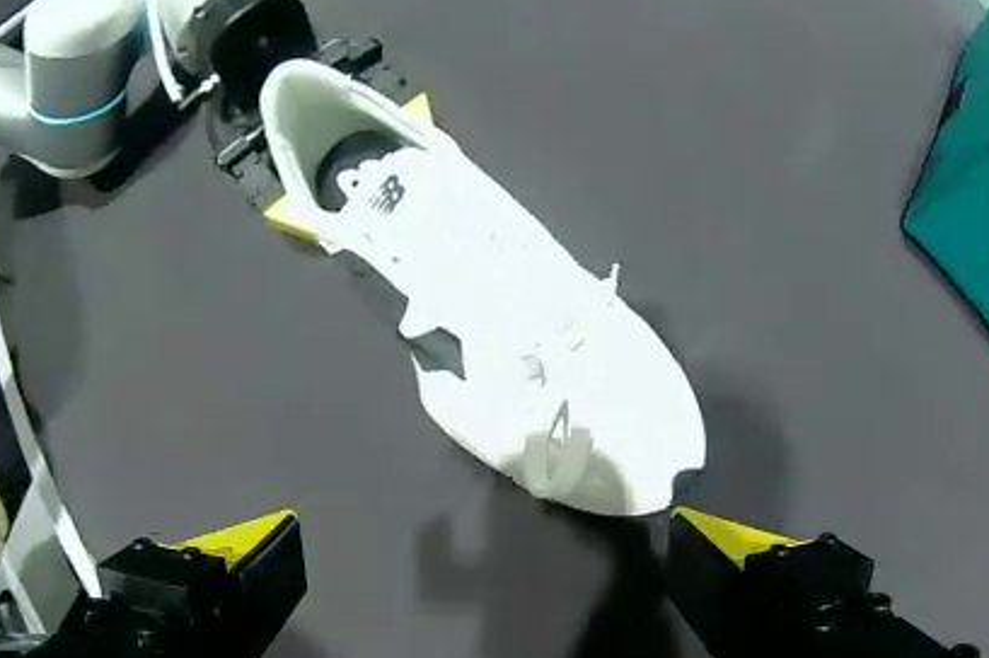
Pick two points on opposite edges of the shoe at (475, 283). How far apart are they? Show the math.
Real span ≈ 8.8 cm
Edges: (414, 365), (530, 213)
Span in pixels = √((530 - 414)² + (365 - 213)²) = 191 px
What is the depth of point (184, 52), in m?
0.29
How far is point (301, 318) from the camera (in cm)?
31.8
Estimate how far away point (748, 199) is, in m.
0.29
